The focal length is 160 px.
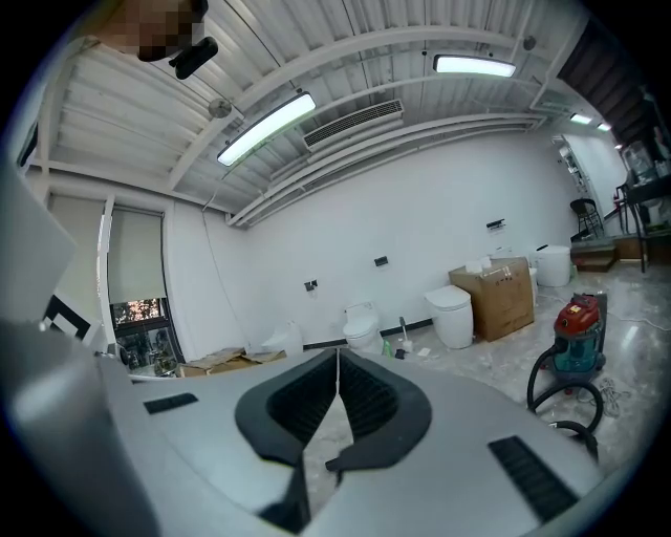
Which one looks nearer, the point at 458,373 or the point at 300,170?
the point at 458,373

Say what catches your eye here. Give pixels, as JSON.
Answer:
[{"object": "red vacuum cleaner", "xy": [576, 330]}]

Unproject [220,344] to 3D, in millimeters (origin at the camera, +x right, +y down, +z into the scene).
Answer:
(-1599, 1027, 1772)

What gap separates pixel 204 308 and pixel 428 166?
3.782 m

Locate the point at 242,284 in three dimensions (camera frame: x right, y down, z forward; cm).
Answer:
(-161.2, 25.5, 247.0)

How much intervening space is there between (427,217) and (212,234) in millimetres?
3297

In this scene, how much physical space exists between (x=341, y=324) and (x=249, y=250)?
7.248 feet

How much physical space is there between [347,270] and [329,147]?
1727 millimetres

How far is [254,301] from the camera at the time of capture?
258.9 centimetres

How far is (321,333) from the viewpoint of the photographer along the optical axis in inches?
97.61

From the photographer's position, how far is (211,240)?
83.30 inches

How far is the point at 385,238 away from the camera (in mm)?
2165

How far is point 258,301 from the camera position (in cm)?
266.6

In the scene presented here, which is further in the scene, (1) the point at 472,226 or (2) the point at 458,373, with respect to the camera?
(1) the point at 472,226

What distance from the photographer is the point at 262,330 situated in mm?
2519

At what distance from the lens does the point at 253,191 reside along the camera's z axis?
2452mm

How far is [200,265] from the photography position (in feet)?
6.101

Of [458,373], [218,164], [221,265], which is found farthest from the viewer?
[221,265]
